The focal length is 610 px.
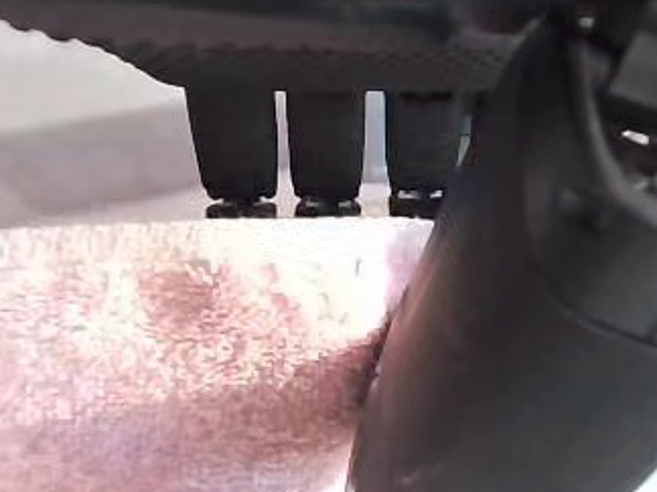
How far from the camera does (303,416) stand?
10.6 centimetres

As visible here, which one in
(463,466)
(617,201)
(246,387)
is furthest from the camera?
(246,387)

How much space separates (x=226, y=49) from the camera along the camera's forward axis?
7.0 cm

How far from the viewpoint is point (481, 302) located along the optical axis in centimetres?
6.1

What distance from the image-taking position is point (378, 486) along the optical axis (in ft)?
0.30

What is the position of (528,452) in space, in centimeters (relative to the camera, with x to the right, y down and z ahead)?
(2.2, 2.3, 6.6)

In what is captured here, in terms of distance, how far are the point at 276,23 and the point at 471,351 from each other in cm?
3.8

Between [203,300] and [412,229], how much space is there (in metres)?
0.04

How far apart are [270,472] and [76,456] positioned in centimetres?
3.5

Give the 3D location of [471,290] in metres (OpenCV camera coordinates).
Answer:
(0.015, 0.005, 0.063)

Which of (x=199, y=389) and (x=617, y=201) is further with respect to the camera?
(x=199, y=389)

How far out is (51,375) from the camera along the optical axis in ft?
0.36

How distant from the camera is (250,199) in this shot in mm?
144

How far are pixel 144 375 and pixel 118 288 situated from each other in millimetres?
15

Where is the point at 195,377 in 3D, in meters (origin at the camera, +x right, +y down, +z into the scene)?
(-0.022, 0.022, 0.105)

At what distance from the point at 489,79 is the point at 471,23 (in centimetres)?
2.4

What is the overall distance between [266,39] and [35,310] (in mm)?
71

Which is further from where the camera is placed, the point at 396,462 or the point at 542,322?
the point at 396,462

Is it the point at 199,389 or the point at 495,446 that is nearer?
the point at 495,446

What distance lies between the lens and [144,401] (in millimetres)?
107

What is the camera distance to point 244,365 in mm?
105

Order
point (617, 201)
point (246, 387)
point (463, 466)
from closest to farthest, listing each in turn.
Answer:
point (617, 201)
point (463, 466)
point (246, 387)

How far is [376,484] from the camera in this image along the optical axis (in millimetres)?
91
